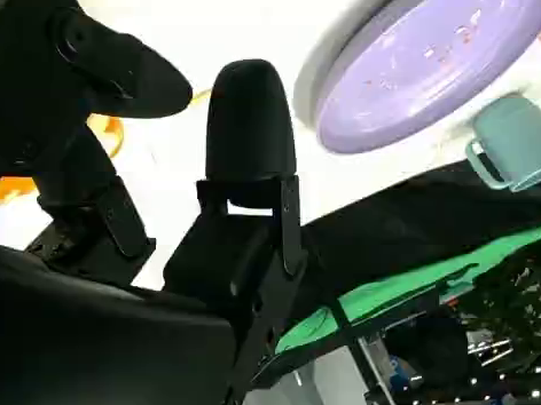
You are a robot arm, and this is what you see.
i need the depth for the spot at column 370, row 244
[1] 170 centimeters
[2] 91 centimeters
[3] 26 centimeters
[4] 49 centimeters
[2] 91 centimeters
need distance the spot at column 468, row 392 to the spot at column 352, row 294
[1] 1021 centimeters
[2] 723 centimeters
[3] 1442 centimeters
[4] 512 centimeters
[4] 512 centimeters
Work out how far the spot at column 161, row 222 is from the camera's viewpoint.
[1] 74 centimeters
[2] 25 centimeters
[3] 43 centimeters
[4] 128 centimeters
[3] 43 centimeters
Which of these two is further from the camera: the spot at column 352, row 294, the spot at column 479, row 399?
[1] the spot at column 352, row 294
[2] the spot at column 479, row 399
[2] the spot at column 479, row 399
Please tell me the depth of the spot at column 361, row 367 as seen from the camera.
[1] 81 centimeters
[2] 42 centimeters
[1] 81 centimeters
